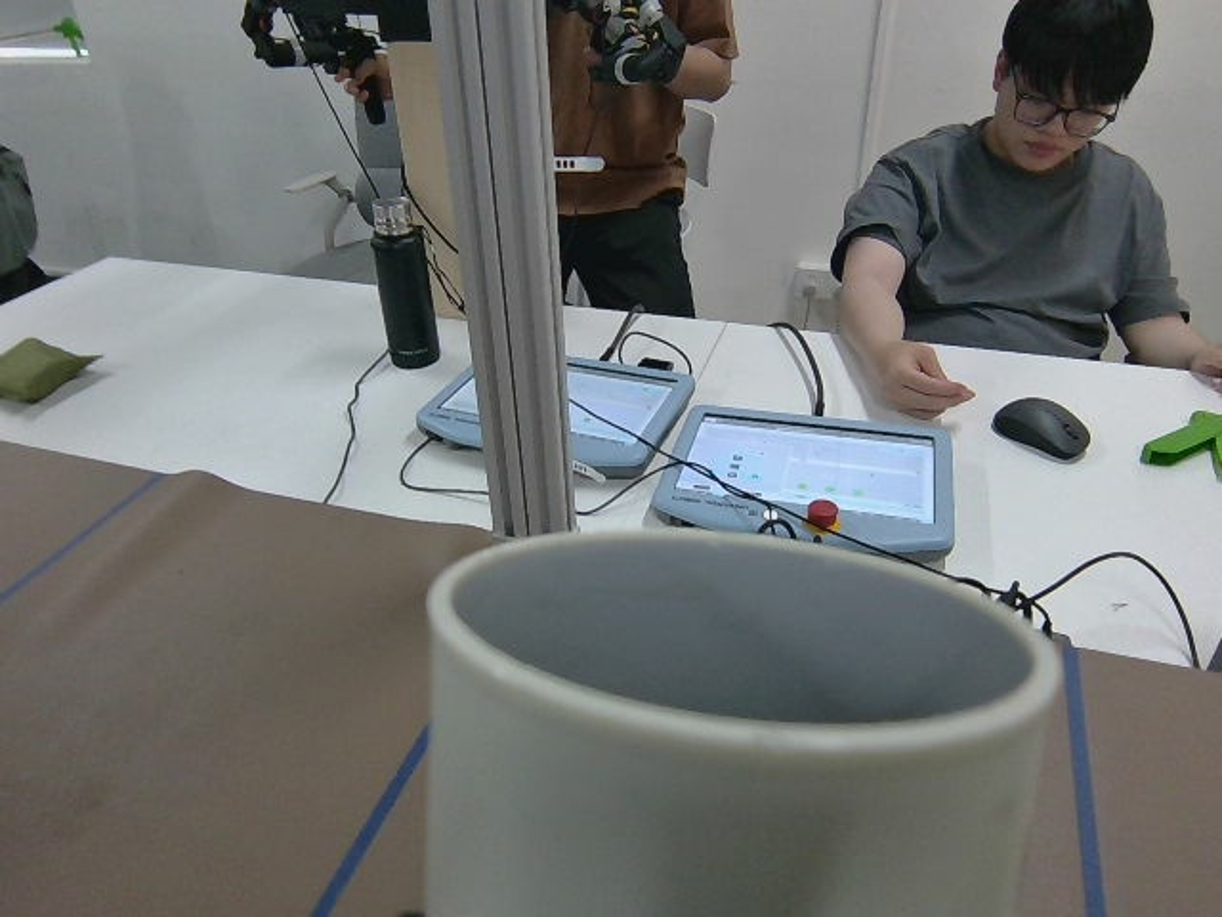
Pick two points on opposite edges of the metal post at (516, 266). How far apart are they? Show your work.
Physical size ≈ 6.3 cm
Endpoints: (465, 270), (558, 264)
Size in pixels = √((558 - 465)² + (270 - 264)²) = 93 px
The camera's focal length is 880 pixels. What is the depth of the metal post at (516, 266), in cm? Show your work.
Depth = focal length × physical size / size in pixels = 880 × 6.3 / 93 = 59.6 cm
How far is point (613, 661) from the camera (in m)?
0.161
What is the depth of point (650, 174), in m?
1.608
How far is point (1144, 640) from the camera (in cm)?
76.5
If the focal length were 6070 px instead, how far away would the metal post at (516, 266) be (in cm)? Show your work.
Depth = focal length × physical size / size in pixels = 6070 × 6.3 / 93 = 411.2 cm
